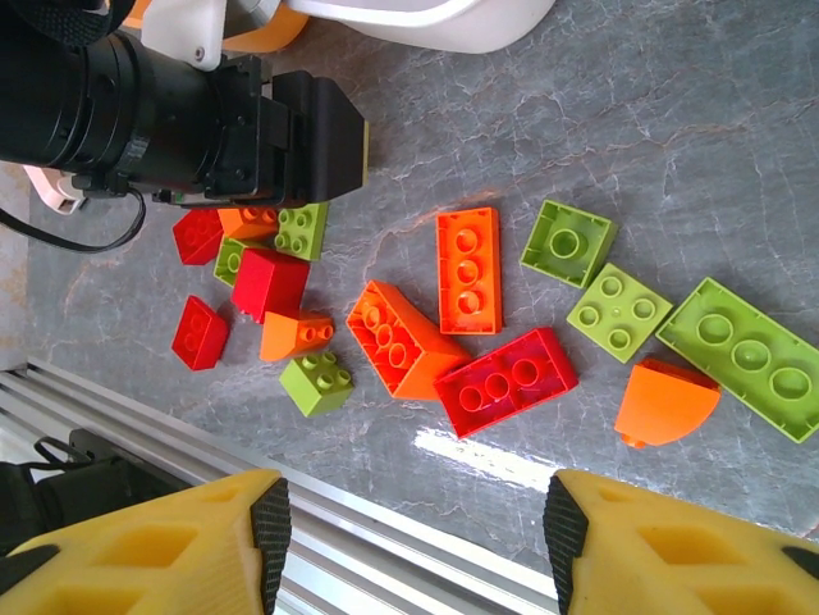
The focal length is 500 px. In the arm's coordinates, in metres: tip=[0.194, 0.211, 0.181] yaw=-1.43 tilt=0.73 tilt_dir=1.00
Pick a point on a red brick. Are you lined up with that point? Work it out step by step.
Red brick: at (506, 382)
Spot straight below the gripper: (616, 377)
Gap right in the picture ~ -0.048 m
Gap up in the picture ~ -0.004 m
Picture right, in the arm's axes = (cos(yaw), sin(yaw)) = (cos(-1.43), sin(-1.43)) = (0.140, -0.990)
Picture up, in the arm's axes = (-sin(yaw), cos(yaw)) = (0.990, 0.140)
Move = gap right * picture right + gap up * picture up = -0.048 * (0.140, -0.990) + (-0.004) * (0.990, 0.140) = (-0.011, 0.047) m
Goal = tip + move = (0.194, 0.211) + (-0.011, 0.047) = (0.183, 0.258) m
Length of the move = sqrt((-0.011)**2 + 0.047**2) = 0.048 m
Lined up (within 0.02 m)? 0.048 >= 0.02, so no
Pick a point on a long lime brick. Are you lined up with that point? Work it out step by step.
Long lime brick: at (755, 356)
Spot straight below the gripper: (616, 377)
Gap right in the picture ~ 0.053 m
Gap up in the picture ~ 0.014 m
Picture right, in the arm's axes = (cos(yaw), sin(yaw)) = (cos(-1.43), sin(-1.43)) = (0.140, -0.990)
Picture up, in the arm's axes = (-sin(yaw), cos(yaw)) = (0.990, 0.140)
Move = gap right * picture right + gap up * picture up = 0.053 * (0.140, -0.990) + 0.014 * (0.990, 0.140) = (0.021, -0.051) m
Goal = tip + move = (0.194, 0.211) + (0.021, -0.051) = (0.215, 0.160) m
Length of the move = sqrt(0.021**2 + (-0.051)**2) = 0.055 m
Lined up (within 0.02 m)? 0.055 >= 0.02, so no
